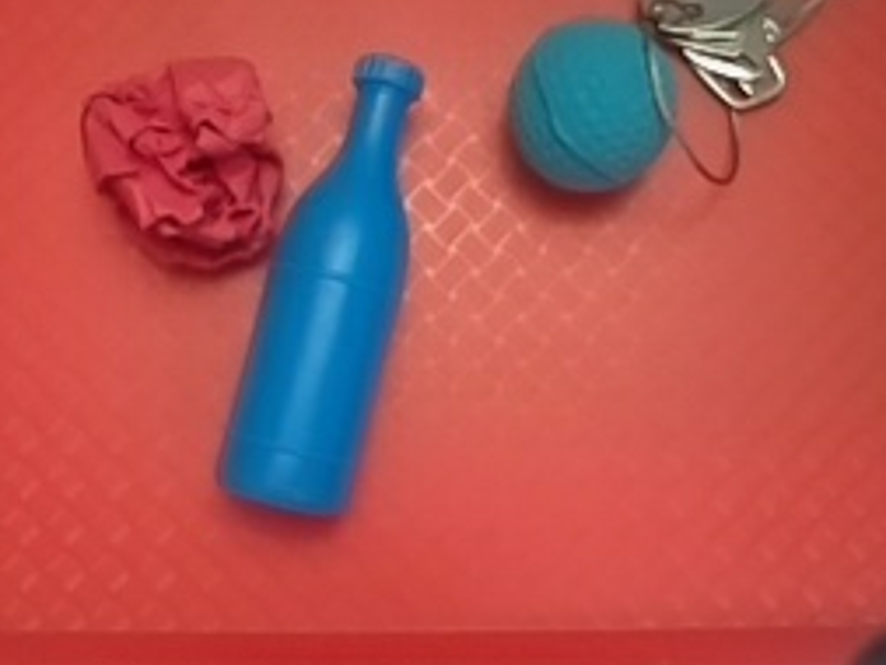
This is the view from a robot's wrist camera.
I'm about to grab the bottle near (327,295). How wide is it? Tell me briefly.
3.2 cm
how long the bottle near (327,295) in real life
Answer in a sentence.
I'd say 11.2 cm.
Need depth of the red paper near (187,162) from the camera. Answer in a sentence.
Its depth is about 27.0 cm.
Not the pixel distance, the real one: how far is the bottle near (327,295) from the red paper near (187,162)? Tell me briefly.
~4.5 cm
